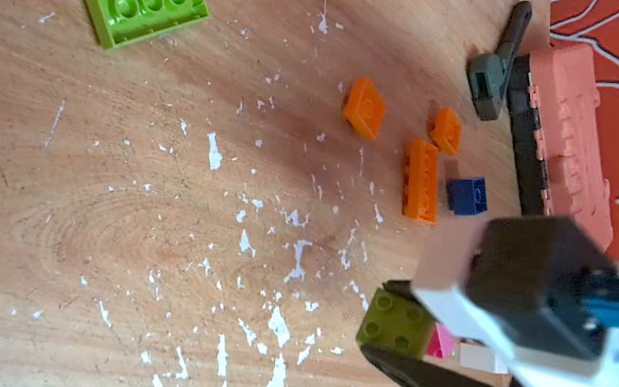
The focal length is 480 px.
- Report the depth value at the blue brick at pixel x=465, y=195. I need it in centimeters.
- around 50 cm
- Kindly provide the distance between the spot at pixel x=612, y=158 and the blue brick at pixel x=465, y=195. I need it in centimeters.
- around 46 cm
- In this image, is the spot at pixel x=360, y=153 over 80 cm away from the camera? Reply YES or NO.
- NO
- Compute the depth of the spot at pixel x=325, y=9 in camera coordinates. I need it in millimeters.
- around 351 mm
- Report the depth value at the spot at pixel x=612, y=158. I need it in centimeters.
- around 84 cm
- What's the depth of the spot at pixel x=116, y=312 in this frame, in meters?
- around 0.21 m
